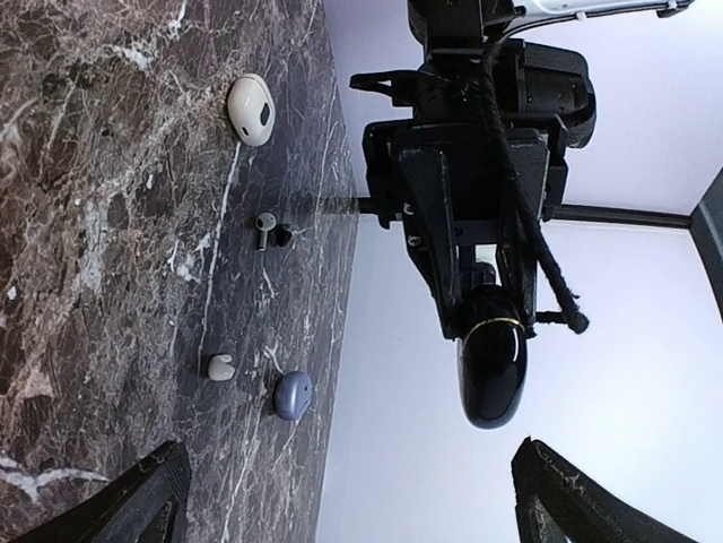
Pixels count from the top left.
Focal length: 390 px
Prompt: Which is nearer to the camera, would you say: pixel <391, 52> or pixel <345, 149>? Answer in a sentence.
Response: Pixel <391, 52> is the nearer one.

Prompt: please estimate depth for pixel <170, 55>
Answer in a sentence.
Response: It's about 178mm away.

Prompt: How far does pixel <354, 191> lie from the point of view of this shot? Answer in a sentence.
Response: It's roughly 818mm from the lens.

